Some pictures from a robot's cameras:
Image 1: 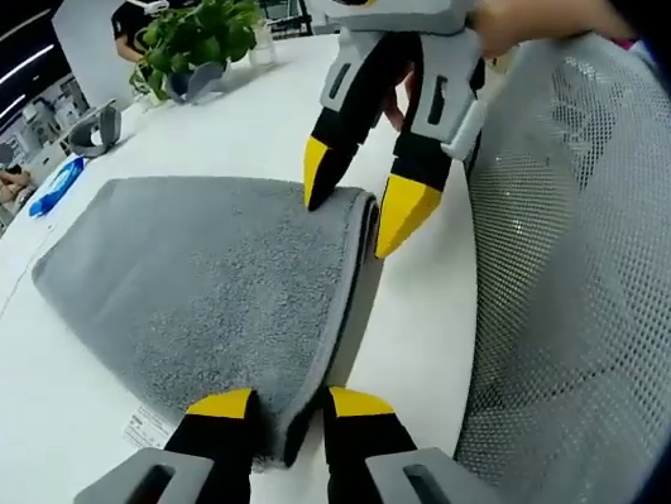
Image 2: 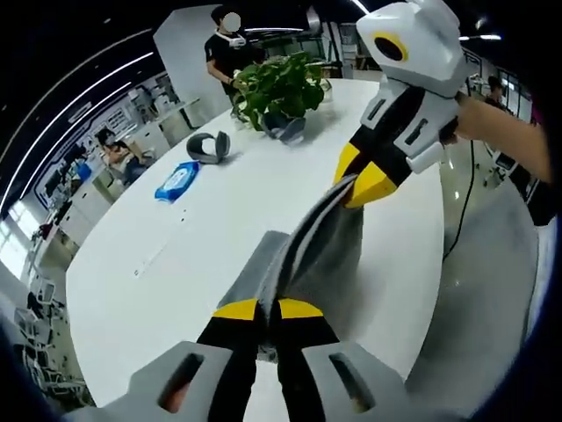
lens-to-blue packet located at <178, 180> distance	56 cm
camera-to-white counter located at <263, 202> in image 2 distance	43 cm
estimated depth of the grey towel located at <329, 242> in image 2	15 cm
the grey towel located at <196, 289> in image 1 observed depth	15 cm
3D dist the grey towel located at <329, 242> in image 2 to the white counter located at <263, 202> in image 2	29 cm
